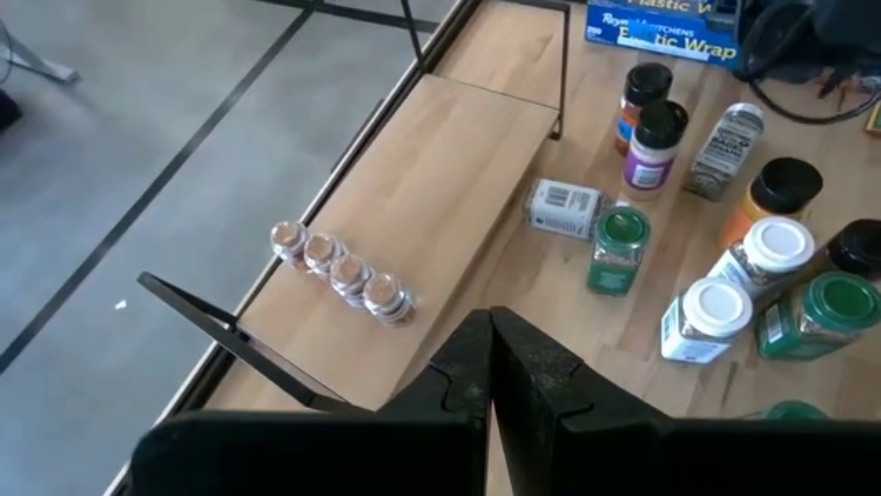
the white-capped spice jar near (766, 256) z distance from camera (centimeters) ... 34.9
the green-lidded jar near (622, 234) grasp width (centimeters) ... 4.0
